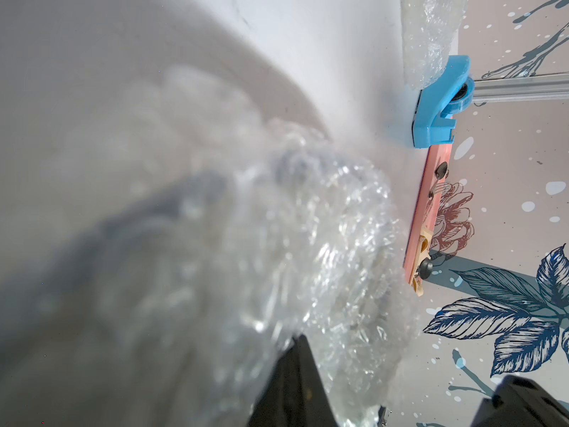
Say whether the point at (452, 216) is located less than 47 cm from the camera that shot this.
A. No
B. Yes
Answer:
A
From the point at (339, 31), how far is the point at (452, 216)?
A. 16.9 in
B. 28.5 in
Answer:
B
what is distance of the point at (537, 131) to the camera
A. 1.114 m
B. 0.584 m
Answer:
B
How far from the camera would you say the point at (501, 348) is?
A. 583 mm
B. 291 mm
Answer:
A
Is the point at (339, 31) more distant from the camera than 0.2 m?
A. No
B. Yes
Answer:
A
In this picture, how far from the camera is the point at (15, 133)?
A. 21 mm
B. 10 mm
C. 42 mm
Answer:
C
